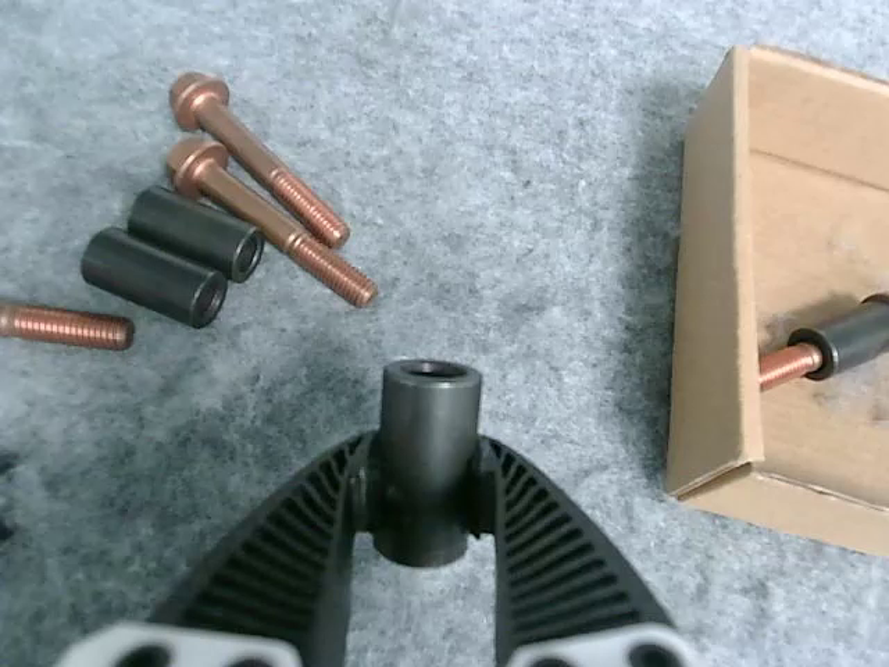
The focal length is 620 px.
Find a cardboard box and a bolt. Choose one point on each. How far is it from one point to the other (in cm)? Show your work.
Cardboard box: pixel (785, 186), depth ≈ 24.2 cm
Bolt: pixel (199, 96), depth ≈ 19.6 cm
Difference across the image ≈ 20.7 cm
Depth difference = 24.2 − 19.6 = 4.6 cm
Distance = √(difference across the image² + depth difference²) = √(20.7² + 4.6²) = 21.2 cm
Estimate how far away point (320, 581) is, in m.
0.087
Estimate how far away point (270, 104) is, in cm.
21.5
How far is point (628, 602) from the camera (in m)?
0.083
